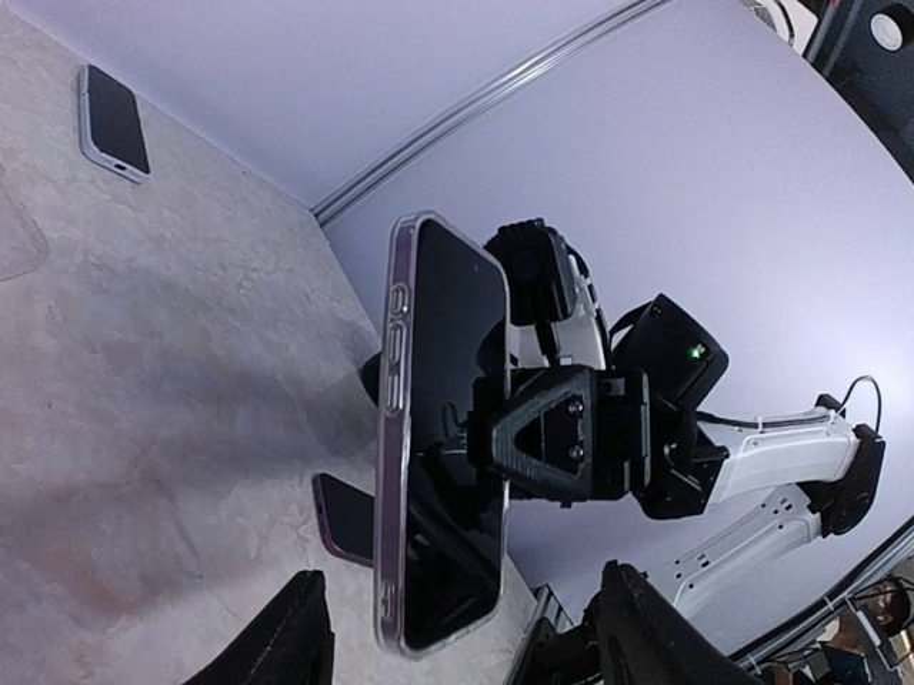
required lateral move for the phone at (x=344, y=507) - Left.
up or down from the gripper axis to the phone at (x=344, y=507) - Down.
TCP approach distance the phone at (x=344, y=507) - 213 millimeters.
